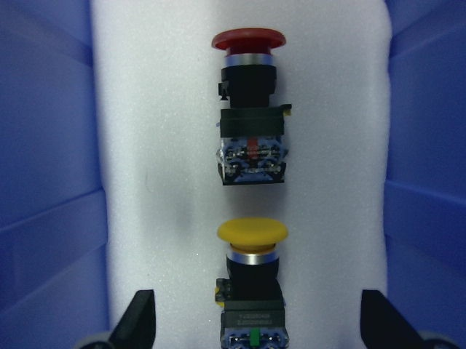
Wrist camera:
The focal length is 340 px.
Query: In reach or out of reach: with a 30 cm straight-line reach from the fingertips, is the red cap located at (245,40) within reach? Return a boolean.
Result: true
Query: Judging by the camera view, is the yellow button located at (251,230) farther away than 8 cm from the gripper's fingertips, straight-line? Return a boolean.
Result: false
